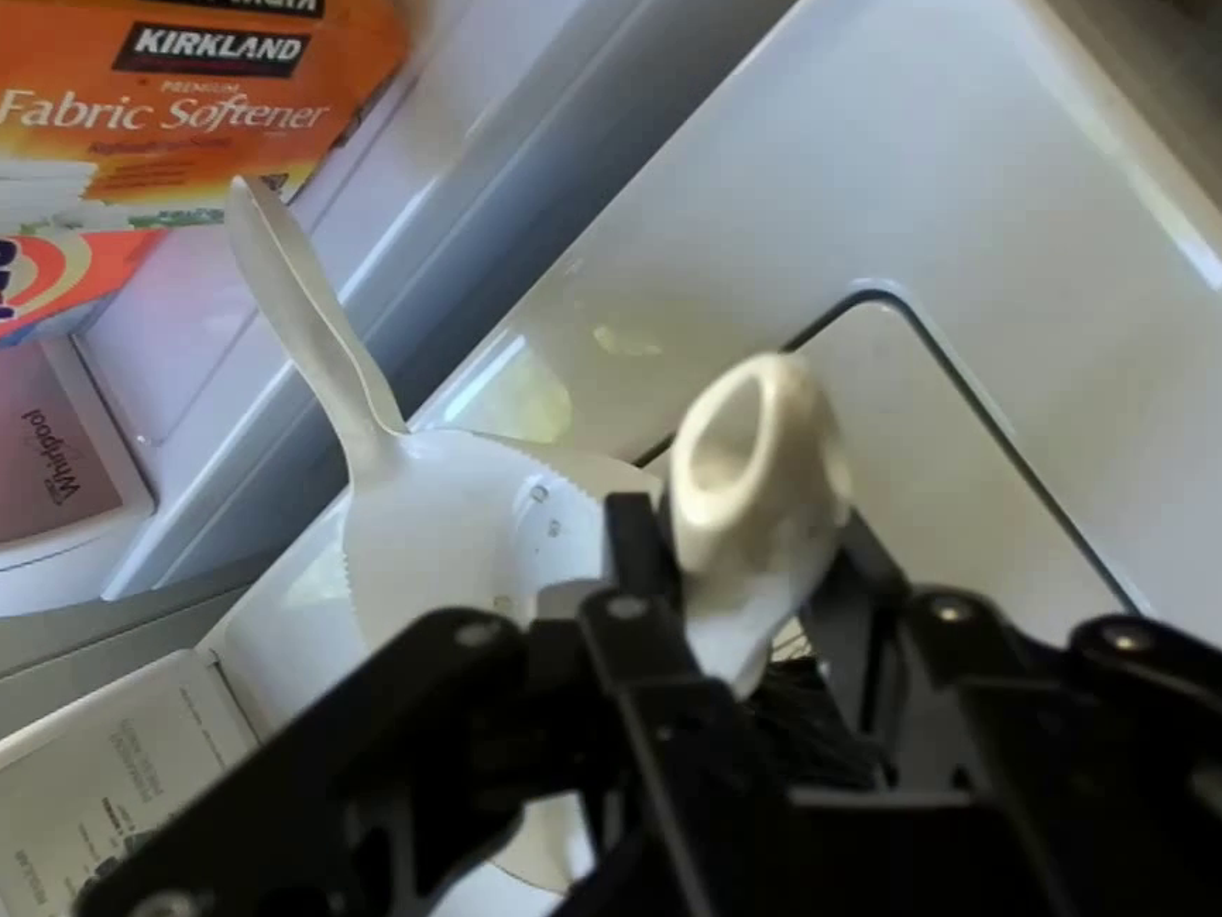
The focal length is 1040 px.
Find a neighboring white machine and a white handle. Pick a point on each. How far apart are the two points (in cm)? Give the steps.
Neighboring white machine: at (1077, 287), depth ≈ 30.2 cm
White handle: at (758, 473), depth ≈ 14.6 cm
Gap across the image ≈ 13.6 cm
Depth gap = 30.2 − 14.6 = 15.6 cm
Distance = √(gap across the image² + depth gap²) = √(13.6² + 15.6²) = 20.7 cm
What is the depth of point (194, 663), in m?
0.642
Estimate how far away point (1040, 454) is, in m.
0.321
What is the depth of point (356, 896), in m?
0.086
